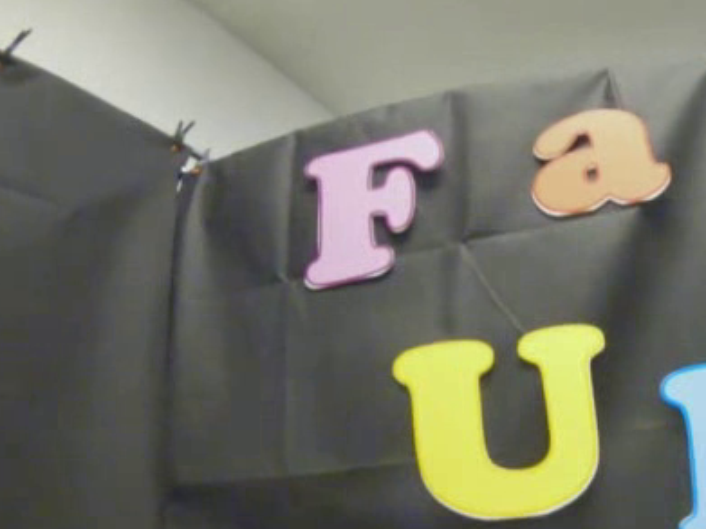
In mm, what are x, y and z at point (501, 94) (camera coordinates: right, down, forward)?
(290, -444, 1236)

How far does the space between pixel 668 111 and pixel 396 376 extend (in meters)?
0.813

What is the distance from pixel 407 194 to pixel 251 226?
35.2 cm

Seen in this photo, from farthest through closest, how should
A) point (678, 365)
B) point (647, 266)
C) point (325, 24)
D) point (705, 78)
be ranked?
point (325, 24) > point (705, 78) > point (647, 266) > point (678, 365)

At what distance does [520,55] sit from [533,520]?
6.645 feet

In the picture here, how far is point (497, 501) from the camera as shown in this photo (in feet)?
2.664

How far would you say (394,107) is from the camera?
1333 mm

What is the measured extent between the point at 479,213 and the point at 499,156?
6.32 inches

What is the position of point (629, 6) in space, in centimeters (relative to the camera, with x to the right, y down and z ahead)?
(87.5, -119.5, 185.2)

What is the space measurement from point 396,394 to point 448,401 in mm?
97

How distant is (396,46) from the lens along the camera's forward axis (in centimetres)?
224.6

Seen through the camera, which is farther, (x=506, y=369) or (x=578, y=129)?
(x=578, y=129)

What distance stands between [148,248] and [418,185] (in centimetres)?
58.7

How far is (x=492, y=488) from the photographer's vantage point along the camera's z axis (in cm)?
82.4

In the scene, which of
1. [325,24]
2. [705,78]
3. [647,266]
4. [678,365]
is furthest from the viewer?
[325,24]

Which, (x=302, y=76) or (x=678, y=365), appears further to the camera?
(x=302, y=76)

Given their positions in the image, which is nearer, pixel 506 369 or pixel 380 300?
pixel 506 369

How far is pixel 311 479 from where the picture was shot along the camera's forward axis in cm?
95.0

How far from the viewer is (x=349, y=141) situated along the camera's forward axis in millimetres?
1323

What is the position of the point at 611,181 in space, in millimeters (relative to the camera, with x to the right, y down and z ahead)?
(462, -196, 1009)

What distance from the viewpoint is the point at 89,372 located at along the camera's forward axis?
1004 millimetres

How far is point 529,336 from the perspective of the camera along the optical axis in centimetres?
91.3

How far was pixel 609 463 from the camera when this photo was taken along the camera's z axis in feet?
2.537
